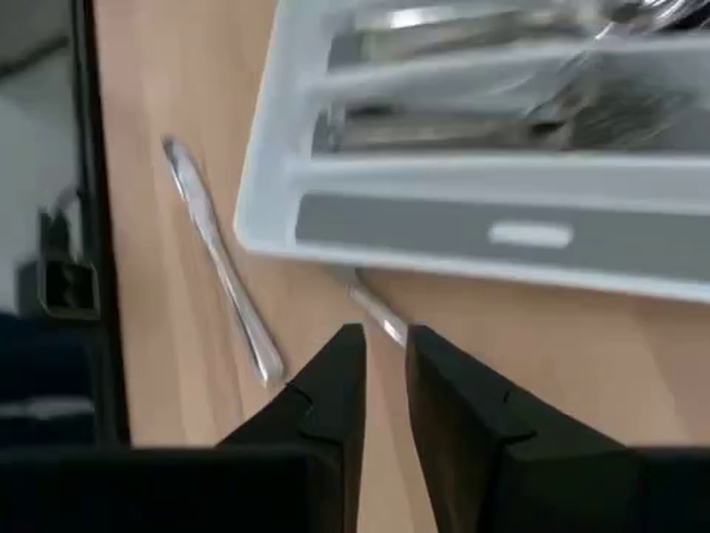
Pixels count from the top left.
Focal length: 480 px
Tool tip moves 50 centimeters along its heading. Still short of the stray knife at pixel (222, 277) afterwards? No
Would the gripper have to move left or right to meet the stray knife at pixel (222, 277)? Left
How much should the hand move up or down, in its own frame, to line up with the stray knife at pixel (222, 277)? 6.7 centimeters down
